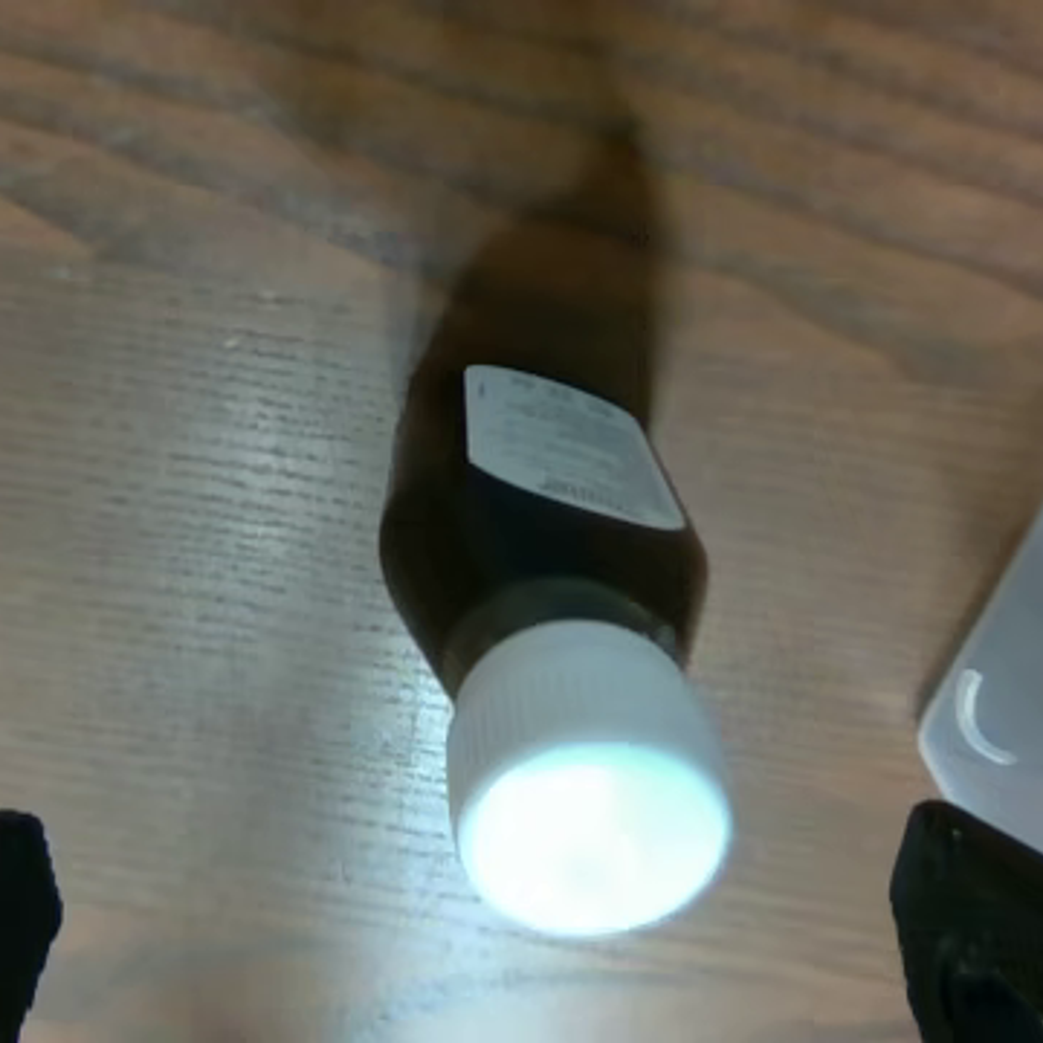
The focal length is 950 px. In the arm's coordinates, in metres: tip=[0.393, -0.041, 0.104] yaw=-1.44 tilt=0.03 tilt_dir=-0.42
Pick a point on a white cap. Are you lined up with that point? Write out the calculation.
White cap: pixel (589, 780)
Going straight down, the gripper lands at: (440, 833)
Offset right in the image ≈ 0.014 m
Offset up in the image ≈ 0.008 m
Image right, in the arm's axes = (cos(yaw), sin(yaw)) = (cos(-1.44), sin(-1.44)) = (0.130, -0.991)
Image up, in the arm's axes = (-sin(yaw), cos(yaw)) = (0.991, 0.130)
Move = offset right × image right + offset up × image up = 0.014 × (0.130, -0.991) + 0.008 × (0.991, 0.130) = (0.010, -0.013) m
Target = tip + move = (0.393, -0.041) + (0.010, -0.013) = (0.403, -0.054) m
Length of the move = √(0.010² + (-0.013)²) = 0.016 m
Lined up (within 0.02 m)? 0.016 < 0.02, so yes
